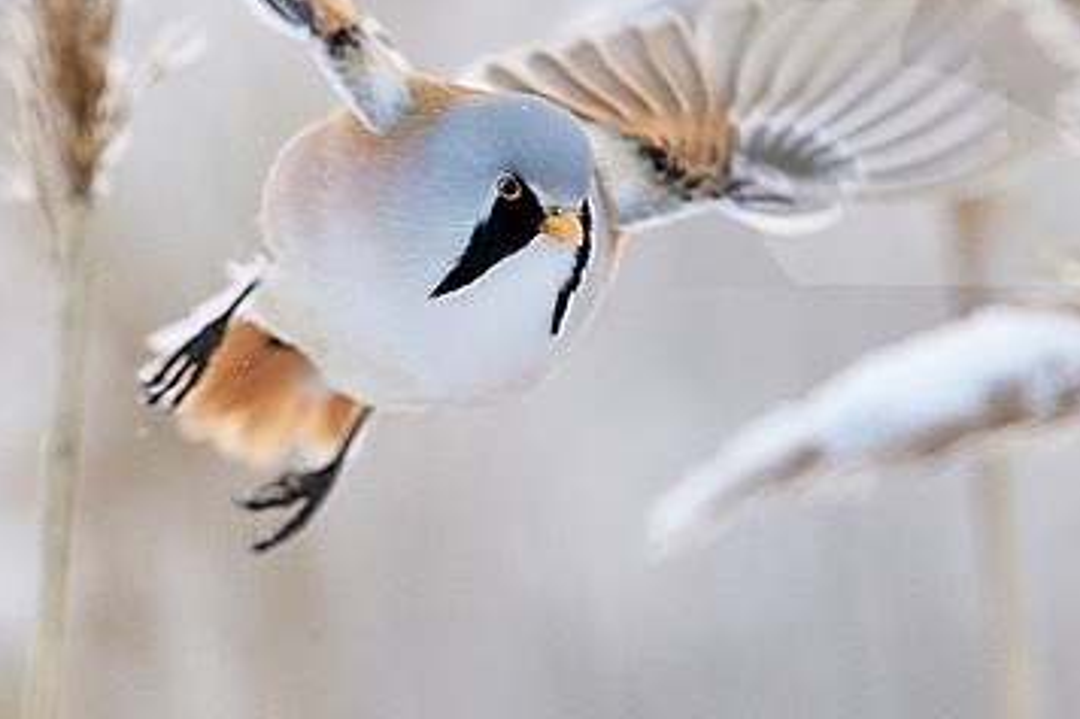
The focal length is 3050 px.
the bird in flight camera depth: 357 mm.
